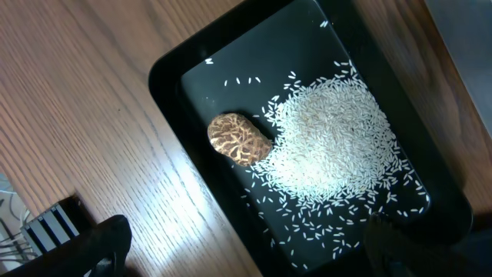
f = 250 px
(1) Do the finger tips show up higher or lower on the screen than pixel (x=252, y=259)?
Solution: In the image, the finger tips appear higher than pixel (x=252, y=259).
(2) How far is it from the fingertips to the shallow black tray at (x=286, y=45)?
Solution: I'd put it at 200 mm.
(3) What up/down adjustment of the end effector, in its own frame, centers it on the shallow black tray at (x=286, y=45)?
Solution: It's 47 mm up in the gripper's frame.
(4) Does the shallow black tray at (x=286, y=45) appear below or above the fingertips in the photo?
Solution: In the photo, the shallow black tray at (x=286, y=45) is above the fingertips.
